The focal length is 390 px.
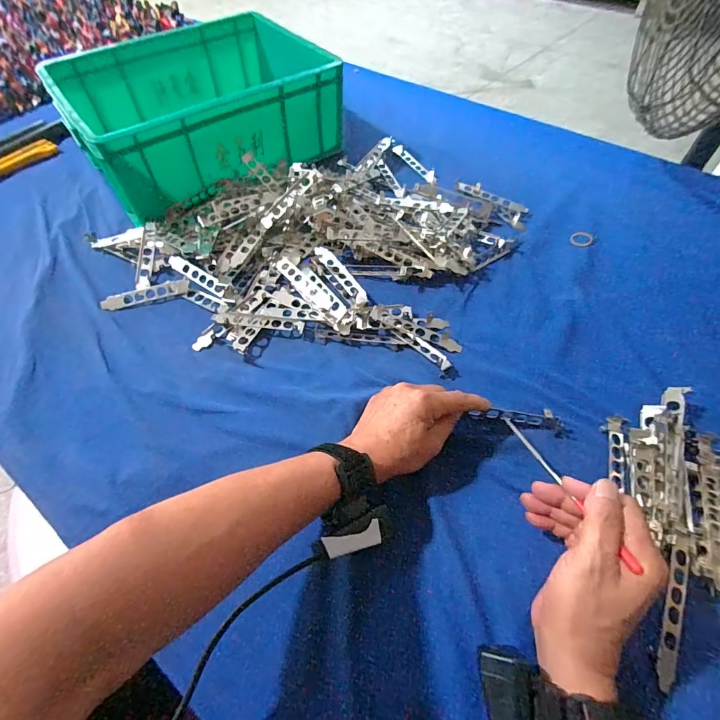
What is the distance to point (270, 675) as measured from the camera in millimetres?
309

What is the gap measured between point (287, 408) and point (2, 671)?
1.004 ft

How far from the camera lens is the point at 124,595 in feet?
0.59

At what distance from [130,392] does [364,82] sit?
0.89 meters

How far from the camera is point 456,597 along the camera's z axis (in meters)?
0.34

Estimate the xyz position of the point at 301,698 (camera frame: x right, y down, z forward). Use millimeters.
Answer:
(-47, 269, 309)

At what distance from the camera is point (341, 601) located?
343 mm

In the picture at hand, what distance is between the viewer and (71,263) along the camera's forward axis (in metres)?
0.57

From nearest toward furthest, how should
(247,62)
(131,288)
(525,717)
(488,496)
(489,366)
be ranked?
(525,717) < (488,496) < (489,366) < (131,288) < (247,62)

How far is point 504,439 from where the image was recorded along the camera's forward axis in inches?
16.33

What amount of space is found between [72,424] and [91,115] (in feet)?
2.00

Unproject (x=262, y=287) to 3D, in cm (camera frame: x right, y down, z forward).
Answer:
(-13.4, -9.9, 53.3)

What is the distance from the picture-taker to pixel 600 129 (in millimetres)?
2161

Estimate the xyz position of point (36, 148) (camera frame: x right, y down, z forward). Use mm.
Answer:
(-628, -409, 734)

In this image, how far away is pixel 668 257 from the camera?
0.60m

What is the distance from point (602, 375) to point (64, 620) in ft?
1.68

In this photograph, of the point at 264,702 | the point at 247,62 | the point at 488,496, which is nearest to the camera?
the point at 264,702

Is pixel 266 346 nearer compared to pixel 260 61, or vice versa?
pixel 266 346

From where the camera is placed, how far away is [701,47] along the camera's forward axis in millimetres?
554

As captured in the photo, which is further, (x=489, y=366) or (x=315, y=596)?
(x=489, y=366)

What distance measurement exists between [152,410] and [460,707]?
40.0cm

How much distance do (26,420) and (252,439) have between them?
259mm
